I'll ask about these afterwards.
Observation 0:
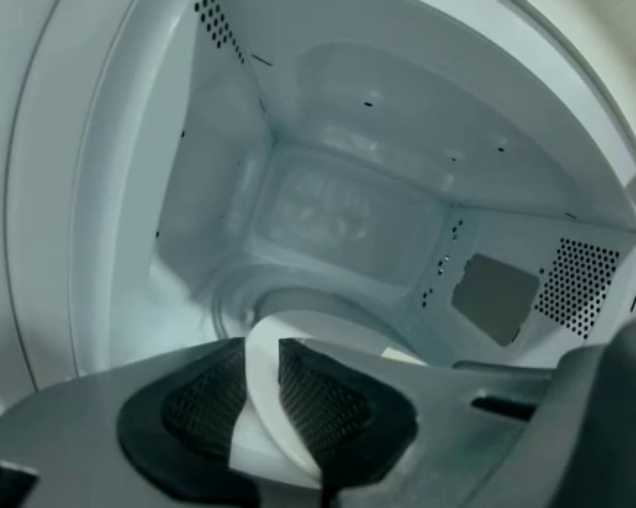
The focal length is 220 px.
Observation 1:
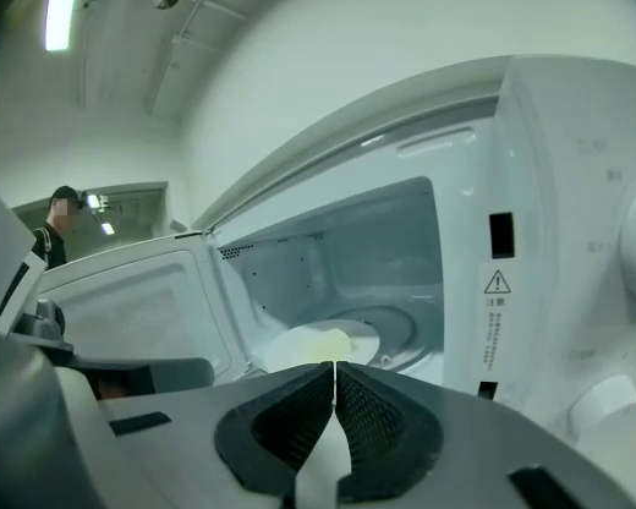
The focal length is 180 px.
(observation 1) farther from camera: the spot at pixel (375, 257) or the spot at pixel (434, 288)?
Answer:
The spot at pixel (375, 257).
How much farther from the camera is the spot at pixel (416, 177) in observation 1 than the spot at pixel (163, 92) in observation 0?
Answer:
3.7 cm.
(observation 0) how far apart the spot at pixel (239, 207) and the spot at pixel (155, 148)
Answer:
21.3 cm.
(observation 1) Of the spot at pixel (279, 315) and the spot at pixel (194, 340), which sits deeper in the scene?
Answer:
The spot at pixel (279, 315).
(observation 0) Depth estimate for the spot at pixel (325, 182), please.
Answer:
30.6 cm.
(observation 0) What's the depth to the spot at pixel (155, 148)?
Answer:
5.9 cm.
